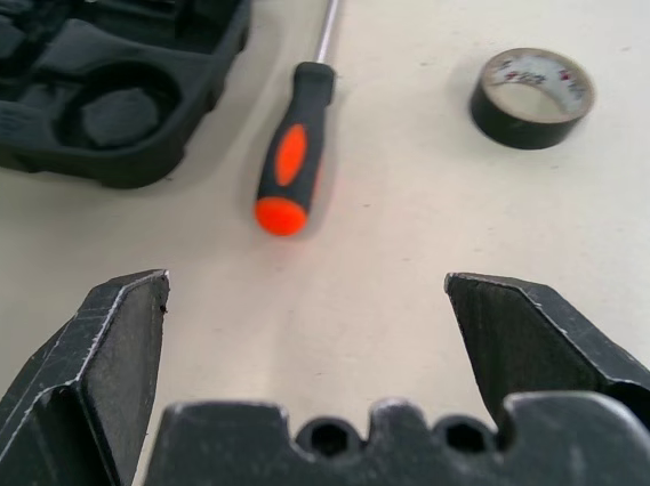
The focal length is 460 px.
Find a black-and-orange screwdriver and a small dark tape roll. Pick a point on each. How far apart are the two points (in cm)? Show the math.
Black-and-orange screwdriver: at (293, 160), depth ≈ 19.6 cm
Small dark tape roll: at (539, 69), depth ≈ 23.2 cm
Difference in the image plane ≈ 13.8 cm
Depth difference = 23.2 - 19.6 = 3.6 cm
Straight-line distance = √(difference in the image plane² + depth difference²) = √(13.8² + 3.6²) = 14.3 cm
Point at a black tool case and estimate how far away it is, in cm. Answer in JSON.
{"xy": [93, 90], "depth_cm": 21.0}
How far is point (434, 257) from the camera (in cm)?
19.4
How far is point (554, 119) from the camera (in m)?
0.21
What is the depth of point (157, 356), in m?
0.10
